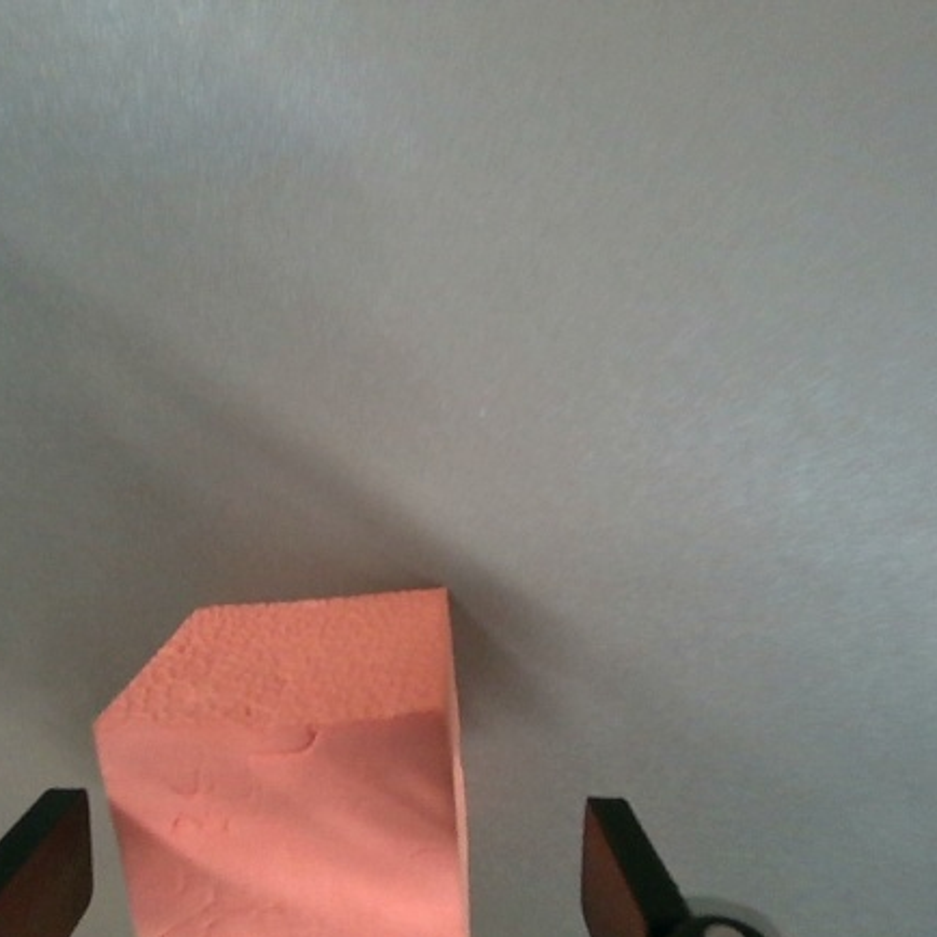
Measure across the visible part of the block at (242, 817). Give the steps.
Physical span ≈ 5.8 cm
Endpoints: (116, 827), (462, 800)
Span in pixels = √((462 - 116)² + (827 - 800)²) = 347 px
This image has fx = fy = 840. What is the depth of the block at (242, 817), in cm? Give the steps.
Depth = focal length · physical span / span in pixels = 840 · 5.8 / 347 = 14.0 cm
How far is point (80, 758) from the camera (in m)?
0.205
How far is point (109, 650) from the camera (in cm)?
19.8
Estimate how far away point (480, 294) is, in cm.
17.3
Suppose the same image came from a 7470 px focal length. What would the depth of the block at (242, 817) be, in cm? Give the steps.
Depth = focal length · physical span / span in pixels = 7470 · 5.8 / 347 = 124.9 cm
